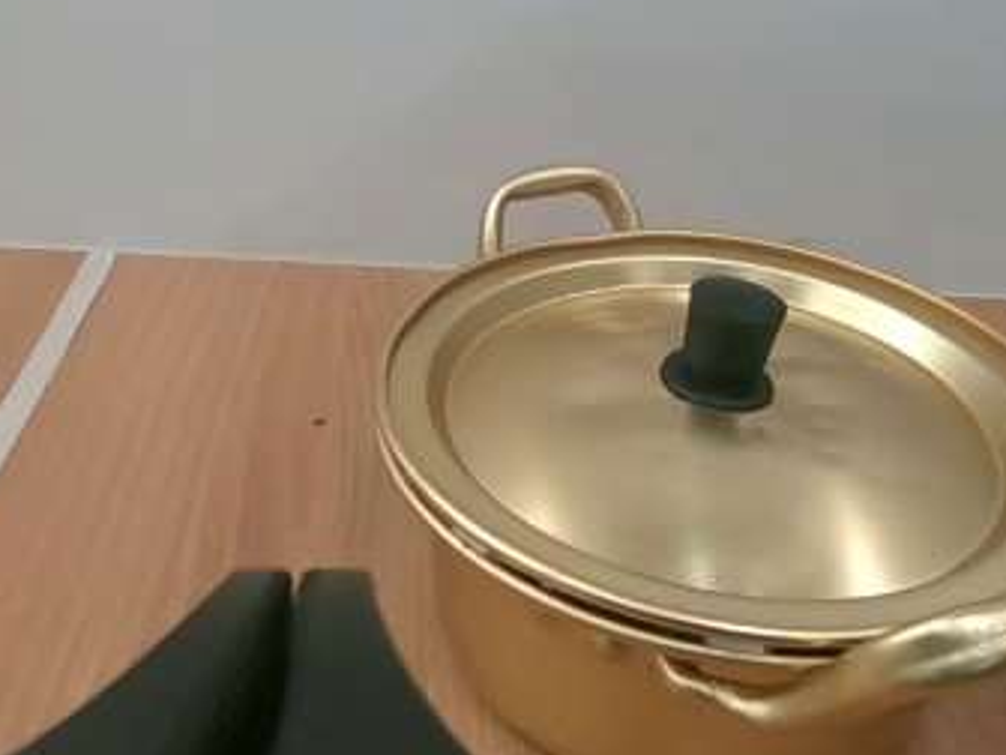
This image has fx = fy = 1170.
Q: What's the overall length of the small black knob (centimetres)? Roughly is fine. (Use n/a if it's out of view.)
A: 3 centimetres
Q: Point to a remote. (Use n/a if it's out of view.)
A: n/a
Q: Point to the round brass-coloured metal pot, then give the depth in centimetres. (Use n/a if it's out of view.)
A: [642, 708], 24 centimetres
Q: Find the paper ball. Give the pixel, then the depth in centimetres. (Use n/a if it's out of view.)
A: n/a
